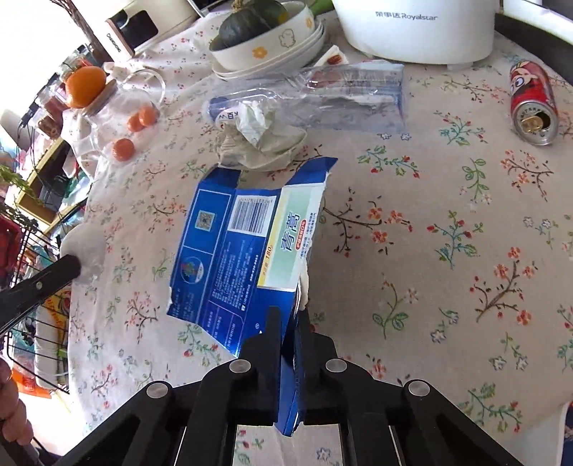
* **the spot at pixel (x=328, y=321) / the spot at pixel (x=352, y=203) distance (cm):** 8.7
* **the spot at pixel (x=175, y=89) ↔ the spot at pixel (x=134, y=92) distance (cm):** 13.6
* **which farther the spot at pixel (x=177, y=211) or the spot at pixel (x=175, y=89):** spot at pixel (x=175, y=89)
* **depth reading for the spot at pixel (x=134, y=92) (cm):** 33.7
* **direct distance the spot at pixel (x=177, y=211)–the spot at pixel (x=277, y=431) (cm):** 23.3
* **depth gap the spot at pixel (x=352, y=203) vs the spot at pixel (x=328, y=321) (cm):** 2.8
